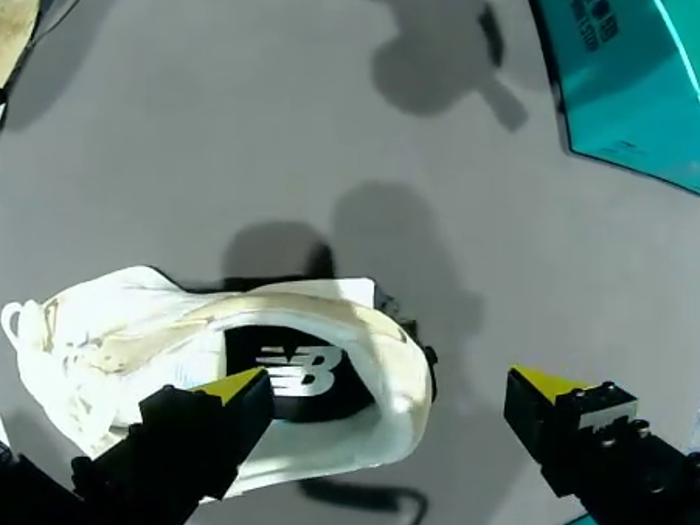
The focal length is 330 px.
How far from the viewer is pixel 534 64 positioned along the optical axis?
230mm

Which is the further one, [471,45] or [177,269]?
[471,45]

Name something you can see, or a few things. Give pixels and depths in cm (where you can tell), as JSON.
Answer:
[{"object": "shoe", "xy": [179, 342]}, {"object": "dark insole", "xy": [297, 364], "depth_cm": 17.2}, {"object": "empty teal box", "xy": [644, 45]}]

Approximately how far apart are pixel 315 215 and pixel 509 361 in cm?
17.8

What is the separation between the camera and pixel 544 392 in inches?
2.96

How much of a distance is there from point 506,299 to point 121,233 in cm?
28.9

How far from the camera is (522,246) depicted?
0.224 m

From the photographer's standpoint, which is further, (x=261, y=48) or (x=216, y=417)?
(x=261, y=48)

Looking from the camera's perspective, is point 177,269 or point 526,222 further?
point 526,222

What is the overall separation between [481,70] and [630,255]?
0.746 feet

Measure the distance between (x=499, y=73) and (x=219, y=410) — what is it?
29.6 centimetres

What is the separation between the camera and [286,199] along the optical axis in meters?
0.212

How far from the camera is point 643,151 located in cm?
18.5

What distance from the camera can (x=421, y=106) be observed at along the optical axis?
22.0 cm

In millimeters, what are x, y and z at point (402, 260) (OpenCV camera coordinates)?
(35, -2, 217)

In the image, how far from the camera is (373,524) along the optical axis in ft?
0.691

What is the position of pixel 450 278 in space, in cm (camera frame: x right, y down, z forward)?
(6.9, 1.1, 21.9)

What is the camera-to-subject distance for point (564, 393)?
69 mm
